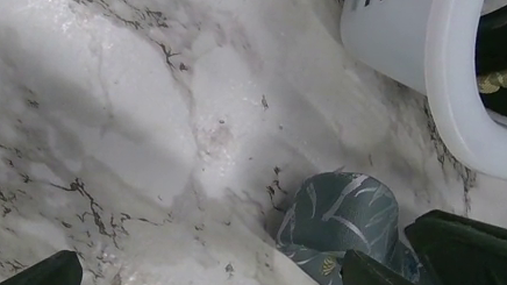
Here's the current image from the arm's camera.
Which way, right or left, is the wrong direction to pan the camera to centre the fabric at <342, 212>?
Answer: left
If the camera had to dodge the fabric at <342, 212>, which way should it dodge, right or left?
Answer: left
